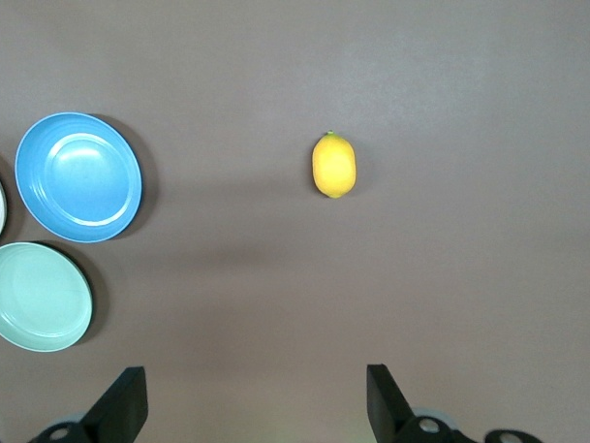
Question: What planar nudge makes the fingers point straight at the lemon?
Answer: Right 0.080 metres, up 0.125 metres

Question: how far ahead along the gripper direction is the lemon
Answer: About 0.345 metres

